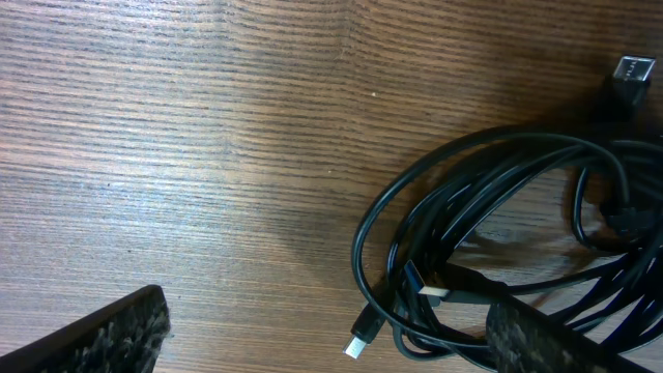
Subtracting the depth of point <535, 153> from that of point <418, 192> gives 0.8 in.
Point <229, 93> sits 4.4 in from the camera.
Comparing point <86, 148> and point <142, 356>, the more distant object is point <86, 148>.
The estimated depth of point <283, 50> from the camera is 4.1 in.
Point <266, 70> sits 4.3 in from the camera.
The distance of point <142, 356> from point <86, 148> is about 3.2 in.
